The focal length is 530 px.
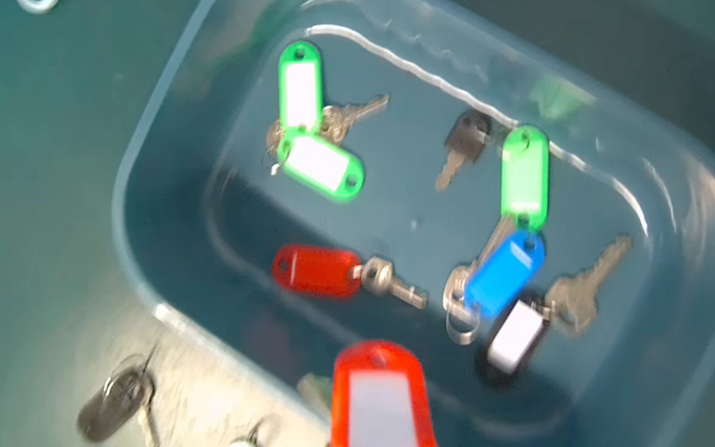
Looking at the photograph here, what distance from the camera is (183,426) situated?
302 millimetres

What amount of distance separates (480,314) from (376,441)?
0.654ft

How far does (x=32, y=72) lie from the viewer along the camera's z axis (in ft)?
1.033

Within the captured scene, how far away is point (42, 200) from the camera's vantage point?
0.314 meters

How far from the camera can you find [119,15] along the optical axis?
0.307 meters

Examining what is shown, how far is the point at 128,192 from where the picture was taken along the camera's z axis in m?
0.231

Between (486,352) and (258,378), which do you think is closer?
(258,378)

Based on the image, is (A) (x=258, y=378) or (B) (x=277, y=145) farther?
(B) (x=277, y=145)

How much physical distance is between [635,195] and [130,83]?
0.920 feet

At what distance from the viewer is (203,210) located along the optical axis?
0.961 feet

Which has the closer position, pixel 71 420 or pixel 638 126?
pixel 638 126

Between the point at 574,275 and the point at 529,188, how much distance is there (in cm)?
4.7

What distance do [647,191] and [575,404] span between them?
10.5 cm

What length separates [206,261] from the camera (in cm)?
28.9

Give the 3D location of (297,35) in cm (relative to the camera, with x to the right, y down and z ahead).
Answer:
(-3.2, -9.5, 28.4)

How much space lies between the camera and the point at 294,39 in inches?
11.17

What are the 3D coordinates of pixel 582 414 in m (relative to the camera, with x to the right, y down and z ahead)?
(0.112, 0.088, 0.264)

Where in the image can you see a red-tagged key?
(381, 401)
